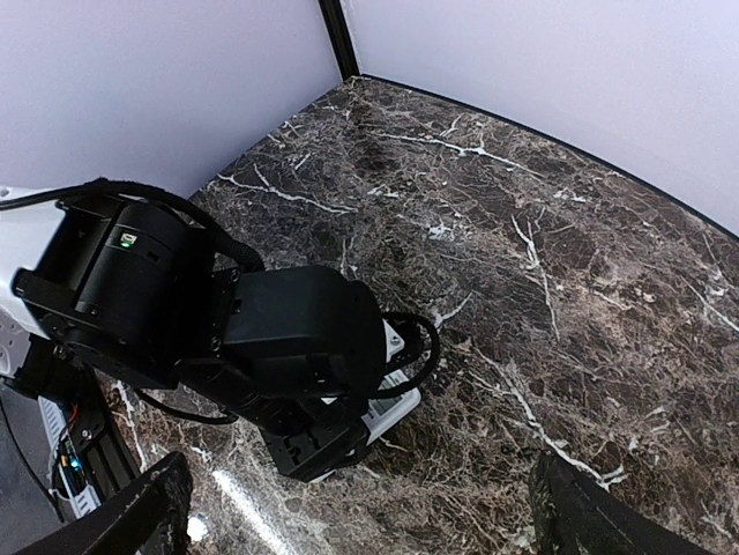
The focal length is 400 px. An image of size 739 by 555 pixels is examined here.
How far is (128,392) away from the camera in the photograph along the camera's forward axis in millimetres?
440

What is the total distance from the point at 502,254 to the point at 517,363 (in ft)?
0.433

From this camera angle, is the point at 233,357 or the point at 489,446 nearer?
the point at 233,357

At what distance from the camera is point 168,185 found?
638 millimetres

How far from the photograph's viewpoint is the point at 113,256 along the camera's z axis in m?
0.147

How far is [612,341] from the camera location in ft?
1.134

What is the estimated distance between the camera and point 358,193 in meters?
0.538

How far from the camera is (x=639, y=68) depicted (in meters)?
0.357

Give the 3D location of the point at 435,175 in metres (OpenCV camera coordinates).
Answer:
(0.106, -0.142, 0.527)

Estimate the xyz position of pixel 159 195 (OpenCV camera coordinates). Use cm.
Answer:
(-10.1, -4.2, 18.0)

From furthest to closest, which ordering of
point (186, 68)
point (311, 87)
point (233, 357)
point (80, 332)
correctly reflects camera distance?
point (311, 87) > point (186, 68) > point (233, 357) > point (80, 332)

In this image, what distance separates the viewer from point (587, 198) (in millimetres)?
449

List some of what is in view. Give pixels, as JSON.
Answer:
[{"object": "remote control", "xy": [394, 405]}]

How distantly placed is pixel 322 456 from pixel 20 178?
0.585 metres

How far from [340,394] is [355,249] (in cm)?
32.0

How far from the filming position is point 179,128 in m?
0.600

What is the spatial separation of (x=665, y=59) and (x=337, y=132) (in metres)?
0.508

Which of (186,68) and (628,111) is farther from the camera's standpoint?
(186,68)
